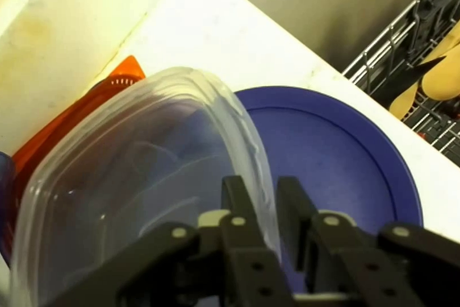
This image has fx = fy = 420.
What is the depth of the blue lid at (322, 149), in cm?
27.6
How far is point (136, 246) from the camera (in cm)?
11.4
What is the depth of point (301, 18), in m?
0.648
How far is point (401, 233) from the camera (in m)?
0.120
